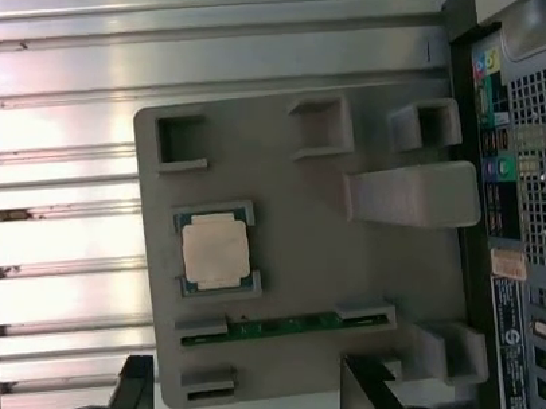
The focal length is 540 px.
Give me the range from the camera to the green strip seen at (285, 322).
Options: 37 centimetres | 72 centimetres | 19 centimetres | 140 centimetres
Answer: 37 centimetres
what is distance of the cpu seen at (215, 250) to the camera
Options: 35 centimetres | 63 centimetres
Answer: 35 centimetres
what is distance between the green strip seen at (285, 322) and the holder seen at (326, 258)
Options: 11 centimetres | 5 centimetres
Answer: 5 centimetres
